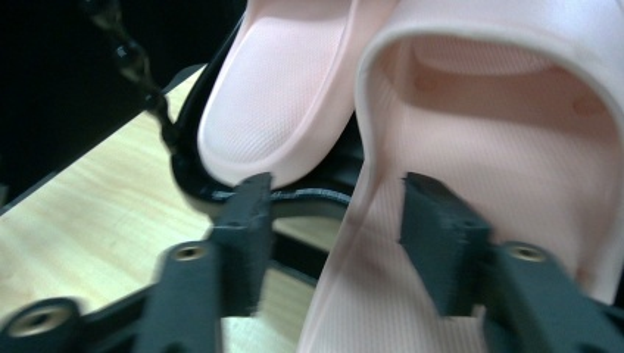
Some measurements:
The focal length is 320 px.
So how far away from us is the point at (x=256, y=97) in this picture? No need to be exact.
I'd say 182 mm.

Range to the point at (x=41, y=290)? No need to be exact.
About 288 mm from the camera.

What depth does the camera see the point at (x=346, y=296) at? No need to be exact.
117 mm from the camera.

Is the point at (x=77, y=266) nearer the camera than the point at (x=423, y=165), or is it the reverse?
the point at (x=423, y=165)

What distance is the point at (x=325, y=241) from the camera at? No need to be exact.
About 279 mm from the camera.

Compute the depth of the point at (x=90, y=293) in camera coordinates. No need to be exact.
Looks like 279 mm.

